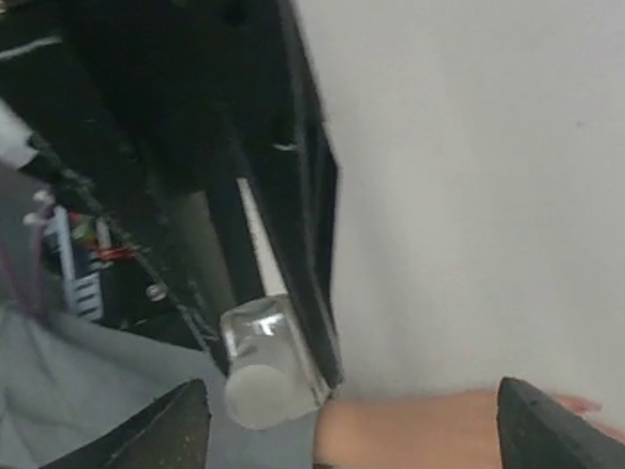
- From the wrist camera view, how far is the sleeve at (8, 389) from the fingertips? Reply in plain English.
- About 43.5 cm straight-line.
